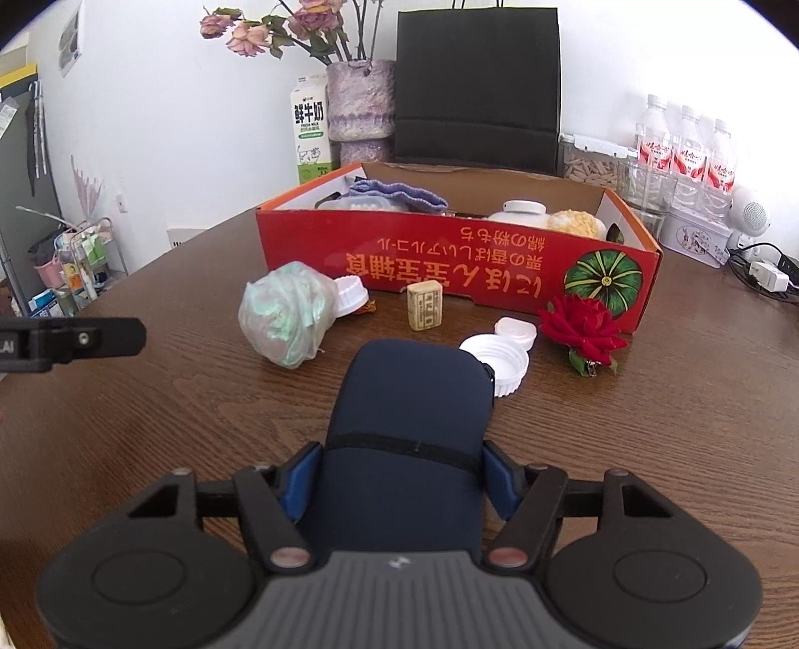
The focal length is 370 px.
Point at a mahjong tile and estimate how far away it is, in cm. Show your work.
Location: (424, 305)
Opposite edges: (424, 281), (427, 329)
Size in pixels = sqrt((427 - 424)**2 + (329 - 281)**2) = 48 px
Actual size ~ 3.5 cm
Depth = focal length * actual size / size in pixels = 370 * 3.5 / 48 = 27.0 cm
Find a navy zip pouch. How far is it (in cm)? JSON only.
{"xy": [409, 400], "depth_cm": 13.6}
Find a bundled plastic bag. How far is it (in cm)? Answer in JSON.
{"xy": [284, 315], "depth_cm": 21.3}
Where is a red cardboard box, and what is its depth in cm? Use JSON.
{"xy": [449, 260], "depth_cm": 26.7}
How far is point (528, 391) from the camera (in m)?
0.212
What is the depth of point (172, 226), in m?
1.096
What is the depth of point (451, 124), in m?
0.482
